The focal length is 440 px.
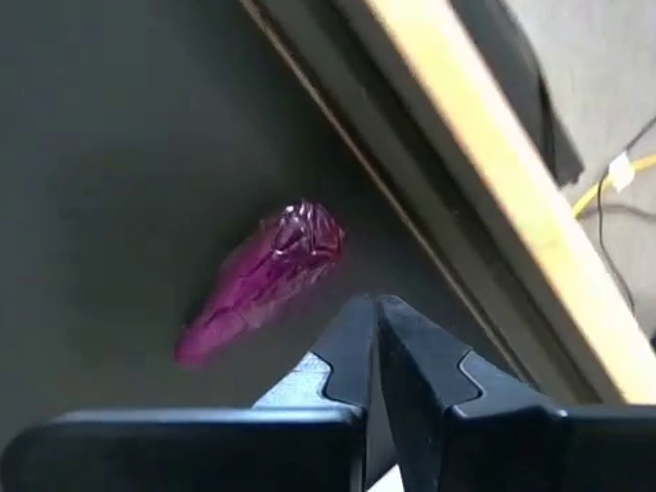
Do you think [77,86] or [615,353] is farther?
[615,353]

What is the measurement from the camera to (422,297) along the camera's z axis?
0.464ft

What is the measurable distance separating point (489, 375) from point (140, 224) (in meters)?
0.100

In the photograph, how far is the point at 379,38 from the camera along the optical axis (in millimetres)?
107

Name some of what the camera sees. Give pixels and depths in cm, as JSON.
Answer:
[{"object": "purple vegetable", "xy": [264, 279], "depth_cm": 12.7}]

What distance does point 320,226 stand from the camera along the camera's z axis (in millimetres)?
127

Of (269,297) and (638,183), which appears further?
(638,183)

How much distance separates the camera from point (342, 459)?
35mm

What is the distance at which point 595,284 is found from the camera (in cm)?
13.9

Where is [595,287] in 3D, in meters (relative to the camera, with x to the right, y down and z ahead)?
(0.086, 0.013, 0.139)

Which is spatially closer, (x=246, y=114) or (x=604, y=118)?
(x=246, y=114)

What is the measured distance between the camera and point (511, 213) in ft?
0.403

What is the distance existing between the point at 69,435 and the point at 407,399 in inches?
2.34

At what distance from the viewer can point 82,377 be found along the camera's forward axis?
0.134 m

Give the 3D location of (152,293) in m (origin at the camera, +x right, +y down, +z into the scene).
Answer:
(-0.051, 0.014, 0.130)

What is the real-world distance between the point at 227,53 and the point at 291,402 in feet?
0.309

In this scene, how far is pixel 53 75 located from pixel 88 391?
0.090 meters

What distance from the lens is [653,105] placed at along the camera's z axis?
102.5 cm
